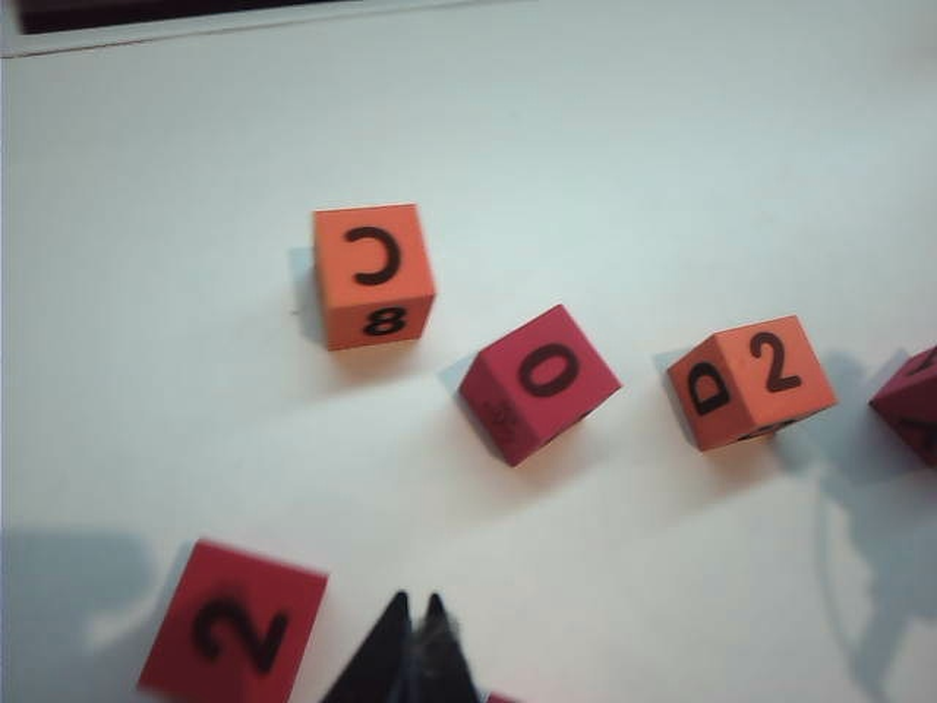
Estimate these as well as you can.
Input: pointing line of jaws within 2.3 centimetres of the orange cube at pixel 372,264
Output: nope
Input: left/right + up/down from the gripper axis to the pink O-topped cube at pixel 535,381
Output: right by 32 millimetres / down by 79 millimetres
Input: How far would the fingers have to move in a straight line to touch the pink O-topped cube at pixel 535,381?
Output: 212 millimetres
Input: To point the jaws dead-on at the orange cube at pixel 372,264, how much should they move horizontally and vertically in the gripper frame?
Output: left by 43 millimetres / down by 34 millimetres
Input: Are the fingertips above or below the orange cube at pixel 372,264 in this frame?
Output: below
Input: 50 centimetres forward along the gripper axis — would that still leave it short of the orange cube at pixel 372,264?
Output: nope
